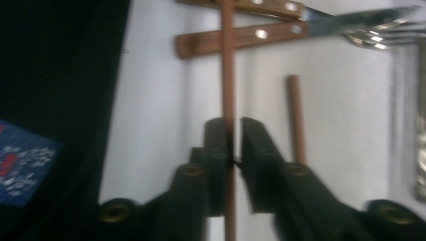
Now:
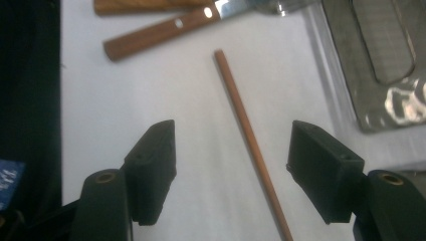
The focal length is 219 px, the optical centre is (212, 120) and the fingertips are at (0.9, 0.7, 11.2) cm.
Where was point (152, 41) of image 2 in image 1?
[229, 47]
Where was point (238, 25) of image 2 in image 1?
[320, 48]
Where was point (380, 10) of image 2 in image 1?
out of view
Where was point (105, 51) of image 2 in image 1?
[176, 46]
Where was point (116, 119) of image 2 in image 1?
[170, 124]
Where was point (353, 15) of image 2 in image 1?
out of view
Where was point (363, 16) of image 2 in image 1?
out of view
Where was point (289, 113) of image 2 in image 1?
[347, 160]
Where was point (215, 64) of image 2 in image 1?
[285, 88]
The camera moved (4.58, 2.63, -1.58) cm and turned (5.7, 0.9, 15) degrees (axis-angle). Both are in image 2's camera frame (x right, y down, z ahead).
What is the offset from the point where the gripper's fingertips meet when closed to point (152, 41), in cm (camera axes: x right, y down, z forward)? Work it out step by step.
In image 1: (229, 47)
Lens distortion: small
With the camera's turn undone = (229, 47) rotated by (-5.7, -0.9, -15) degrees = (209, 69)
Disparity in x = 209 - 152 = 57 px
Pixels from centre = 209 - 212 = -3 px
Depth = (focal length * move right - pixels from centre * move ahead) / disparity = (219 * 4.58 - (-3) * (-1.58)) / 57 = (1003.02 - 4.74) / 57 = 998.28 / 57 = 17.5 cm
Right of the camera = (x - centre x) * depth / focal length = (152 - 212) * 17.5 / 219 = -4.8 cm
Down from the camera = (y - centre y) * depth / focal length = (41 - 120) * 17.5 / 219 = -6.3 cm
Offset = (right, down, depth) - fingertips = (-4.8, -6.3, 17.5) - (0.9, 0.7, 11.2) = (-5.7, -7.0, 6.3) cm
Would the fingertips close on that exact spot? no
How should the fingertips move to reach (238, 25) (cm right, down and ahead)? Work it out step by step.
In image 1: (320, 48)
Lens distortion: small
With the camera's turn undone = (320, 48) rotated by (-5.7, -0.9, -15) degrees = (294, 48)
Disparity in x = 294 - 238 = 56 px
Pixels from centre = 294 - 212 = 82 px
Depth = (focal length * move right - pixels from centre * move ahead) / disparity = (219 * 4.58 - 82 * (-1.58)) / 56 = (1003.02 - (-129.56)) / 56 = 1132.58 / 56 = 20.2 cm
Right of the camera = (x - centre x) * depth / focal length = (238 - 212) * 20.2 / 219 = 2.4 cm
Down from the camera = (y - centre y) * depth / focal length = (25 - 120) * 20.2 / 219 = -8.8 cm
Offset = (right, down, depth) - fingertips = (2.4, -8.8, 20.2) - (0.9, 0.7, 11.2) = (1.5, -9.5, 9.0) cm
Would the fingertips close on that exact spot? no
